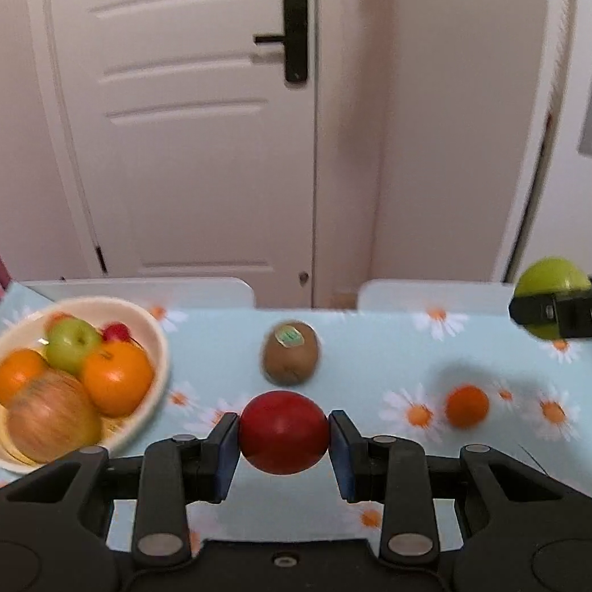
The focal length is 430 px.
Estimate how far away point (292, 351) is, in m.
0.35
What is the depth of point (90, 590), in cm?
4.7
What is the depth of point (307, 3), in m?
0.87
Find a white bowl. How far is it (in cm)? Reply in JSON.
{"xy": [99, 310], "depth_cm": 40.0}
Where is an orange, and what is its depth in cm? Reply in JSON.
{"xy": [24, 364], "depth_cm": 31.3}
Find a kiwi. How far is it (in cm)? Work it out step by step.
Position in the image: (292, 346)
Edge pixels: (261, 353), (319, 353)
Size in pixels = 319 - 261 = 58 px
Actual size ≈ 4.8 cm
Depth = focal length * actual size / size in pixels = 430 * 4.8 / 58 = 35.6 cm
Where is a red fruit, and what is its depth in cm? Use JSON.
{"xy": [283, 434], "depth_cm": 13.3}
